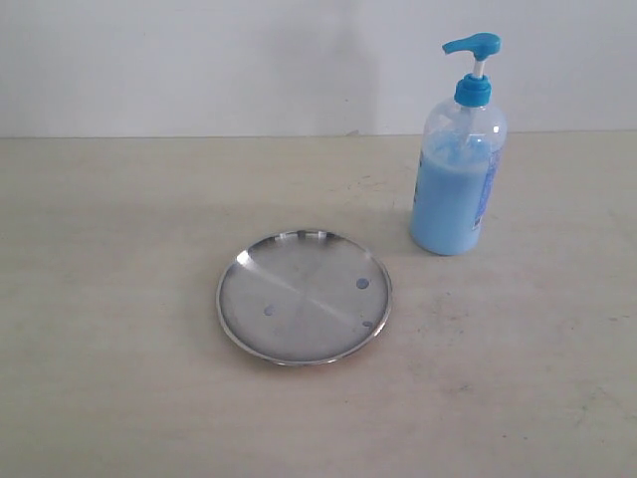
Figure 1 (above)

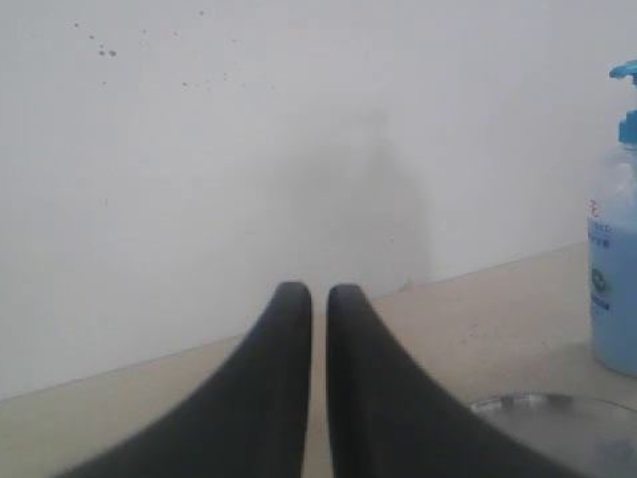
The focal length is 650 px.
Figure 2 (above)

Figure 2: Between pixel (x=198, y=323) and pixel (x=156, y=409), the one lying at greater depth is pixel (x=198, y=323).
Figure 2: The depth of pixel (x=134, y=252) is 57.4 cm.
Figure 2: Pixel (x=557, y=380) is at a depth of 49.4 cm.
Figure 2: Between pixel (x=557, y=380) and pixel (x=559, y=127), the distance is 29.1 cm.
